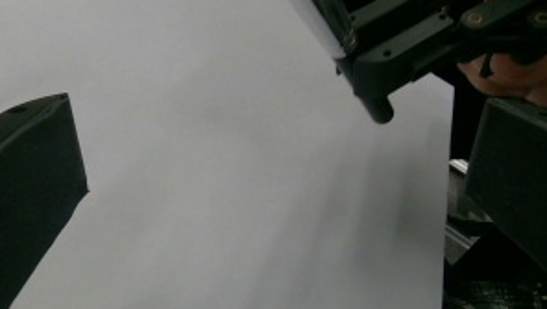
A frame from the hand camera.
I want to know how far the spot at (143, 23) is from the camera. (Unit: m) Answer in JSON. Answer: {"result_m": 0.305}
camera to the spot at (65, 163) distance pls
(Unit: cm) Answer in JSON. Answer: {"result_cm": 8.2}
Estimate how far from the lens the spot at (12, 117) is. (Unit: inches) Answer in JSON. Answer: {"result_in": 2.9}
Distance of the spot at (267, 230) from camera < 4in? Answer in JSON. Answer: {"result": false}
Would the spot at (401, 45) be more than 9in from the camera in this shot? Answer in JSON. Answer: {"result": false}
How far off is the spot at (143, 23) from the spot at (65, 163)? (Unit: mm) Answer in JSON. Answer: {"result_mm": 254}
